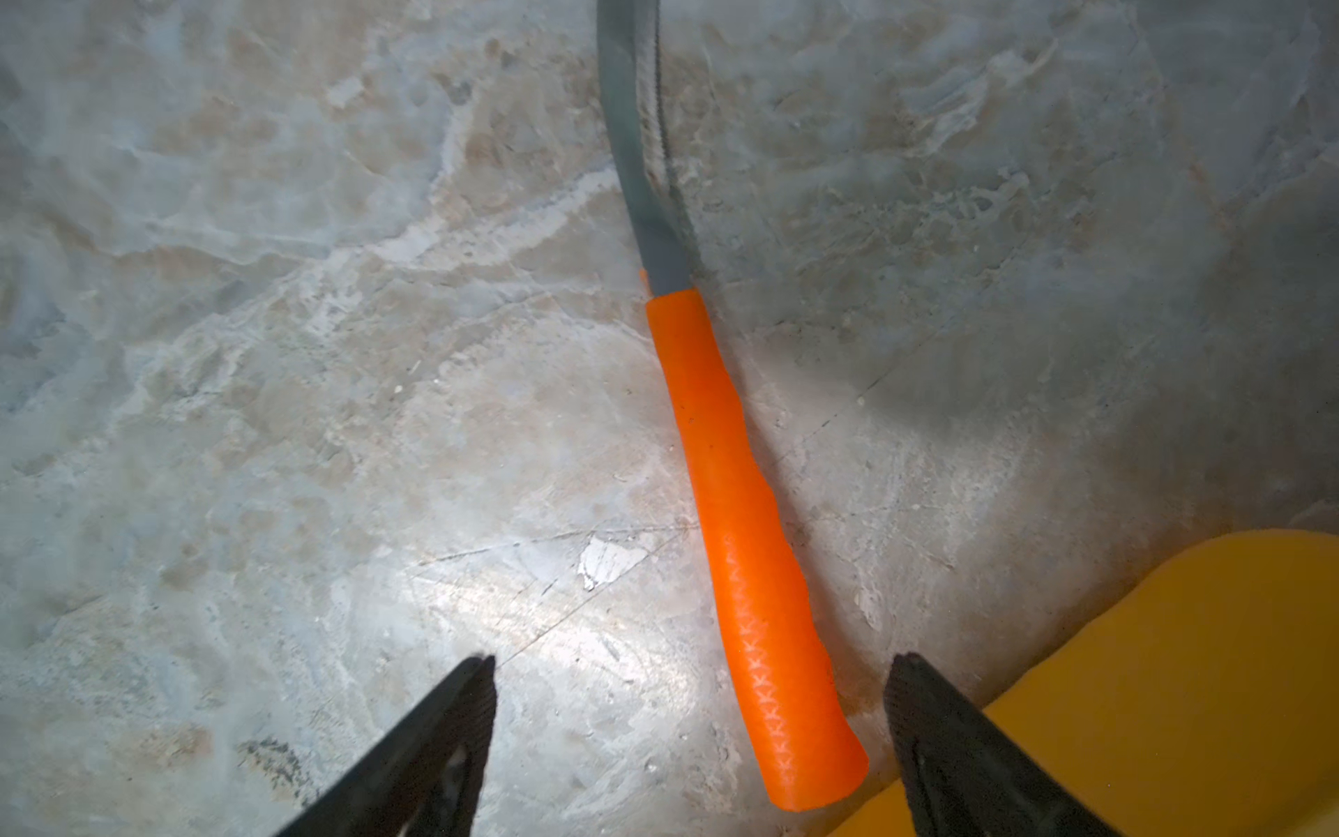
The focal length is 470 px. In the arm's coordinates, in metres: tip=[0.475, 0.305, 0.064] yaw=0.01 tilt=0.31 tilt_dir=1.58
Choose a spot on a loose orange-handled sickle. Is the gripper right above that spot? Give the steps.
Loose orange-handled sickle: pixel (747, 543)
Spot straight below the gripper: (684, 555)
Offset right in the picture ≈ 0.018 m
Offset up in the picture ≈ 0.011 m
Picture right, in the arm's axes = (cos(yaw), sin(yaw)) = (cos(0.01), sin(0.01)) = (1.000, 0.010)
Picture up, in the arm's axes = (-sin(yaw), cos(yaw)) = (-0.010, 1.000)
Move = offset right × picture right + offset up × picture up = 0.018 × (1.000, 0.010) + 0.011 × (-0.010, 1.000) = (0.018, 0.011) m
Goal = tip + move = (0.475, 0.305) + (0.018, 0.011) = (0.493, 0.316) m
Length of the move = √(0.018² + 0.011²) = 0.021 m
Lined up (within 0.02 m)? 0.021 ≥ 0.02, so no
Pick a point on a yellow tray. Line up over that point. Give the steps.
Yellow tray: pixel (1160, 689)
Spot straight below the gripper: (684, 555)
Offset right in the picture ≈ 0.112 m
Offset up in the picture ≈ -0.011 m
Picture right, in the arm's axes = (cos(yaw), sin(yaw)) = (cos(0.01), sin(0.01)) = (1.000, 0.010)
Picture up, in the arm's axes = (-sin(yaw), cos(yaw)) = (-0.010, 1.000)
Move = offset right × picture right + offset up × picture up = 0.112 × (1.000, 0.010) + (-0.011) × (-0.010, 1.000) = (0.112, -0.010) m
Goal = tip + move = (0.475, 0.305) + (0.112, -0.010) = (0.587, 0.295) m
Length of the move = √(0.112² + (-0.010)²) = 0.112 m
Already lined up (within 0.02 m)? 0.112 ≥ 0.02, so no
